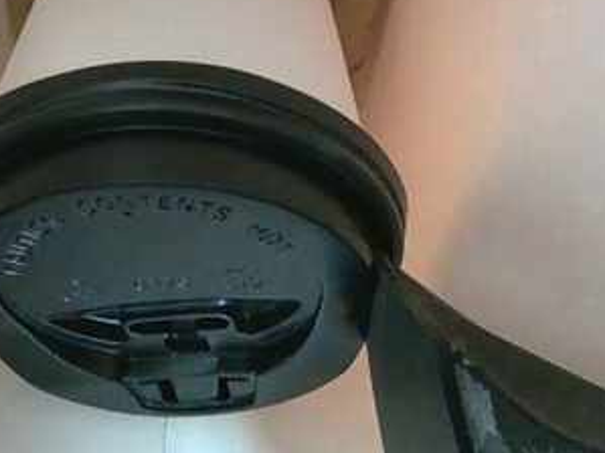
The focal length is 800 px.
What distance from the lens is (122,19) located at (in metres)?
0.148

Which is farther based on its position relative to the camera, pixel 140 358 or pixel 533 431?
pixel 140 358

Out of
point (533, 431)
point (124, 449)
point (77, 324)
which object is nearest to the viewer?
point (533, 431)

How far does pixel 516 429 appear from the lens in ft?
0.260

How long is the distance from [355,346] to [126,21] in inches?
2.93

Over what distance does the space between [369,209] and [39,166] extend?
5.4cm

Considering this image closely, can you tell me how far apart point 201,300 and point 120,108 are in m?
0.036

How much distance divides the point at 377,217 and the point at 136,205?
0.042 metres

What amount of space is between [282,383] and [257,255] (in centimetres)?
3.4

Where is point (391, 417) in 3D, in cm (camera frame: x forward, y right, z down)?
(12.6, 1.3, 2.9)

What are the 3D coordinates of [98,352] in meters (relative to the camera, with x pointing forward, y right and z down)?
(0.143, -0.037, 0.023)

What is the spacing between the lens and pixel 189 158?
11.8 cm

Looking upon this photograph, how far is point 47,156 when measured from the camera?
4.67 inches

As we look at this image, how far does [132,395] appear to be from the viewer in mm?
149

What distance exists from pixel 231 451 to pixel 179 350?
0.062 metres

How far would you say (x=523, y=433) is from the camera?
0.256 ft

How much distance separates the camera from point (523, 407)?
0.082 metres

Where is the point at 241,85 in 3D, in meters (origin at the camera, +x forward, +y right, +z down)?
(0.123, -0.010, -0.022)

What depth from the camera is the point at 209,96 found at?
0.396ft

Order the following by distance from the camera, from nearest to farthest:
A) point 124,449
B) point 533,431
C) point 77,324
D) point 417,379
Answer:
point 533,431 < point 417,379 < point 77,324 < point 124,449

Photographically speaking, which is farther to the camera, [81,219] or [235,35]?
[235,35]

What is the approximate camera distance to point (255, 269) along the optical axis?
0.130 m

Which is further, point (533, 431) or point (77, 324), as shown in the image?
point (77, 324)
